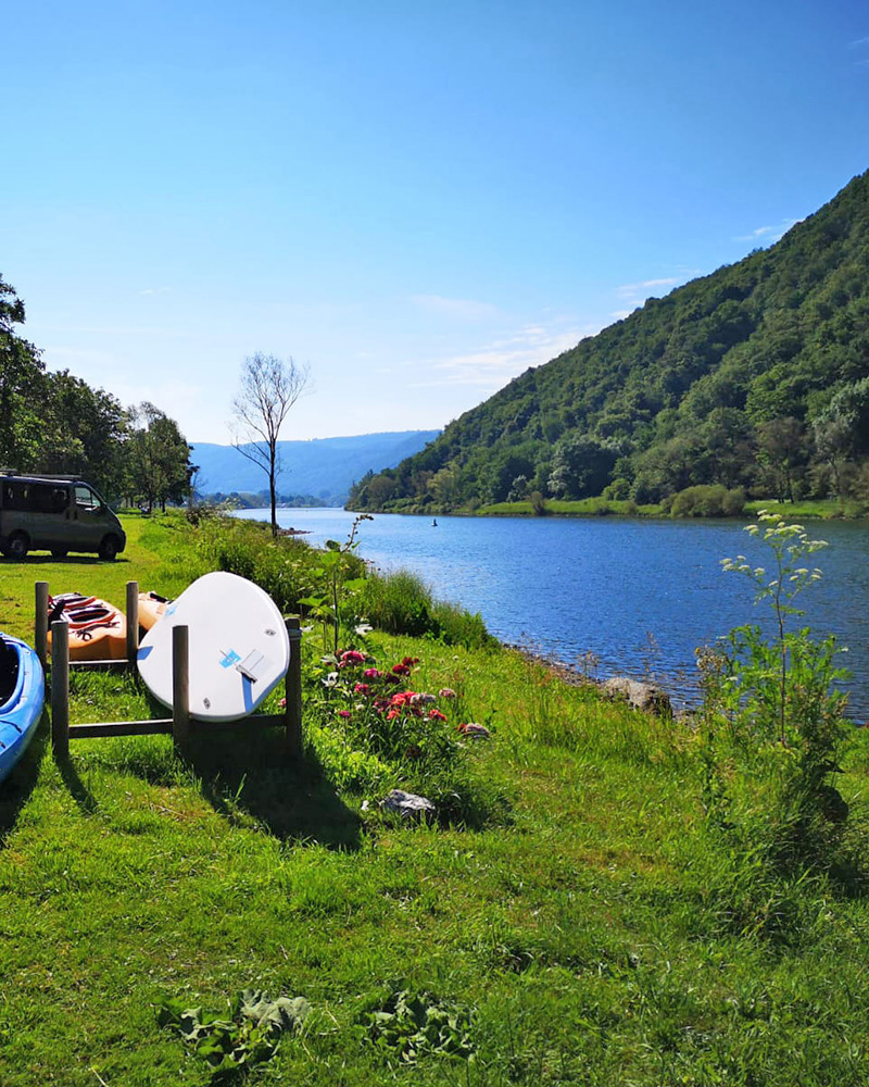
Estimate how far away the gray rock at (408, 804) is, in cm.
529.7
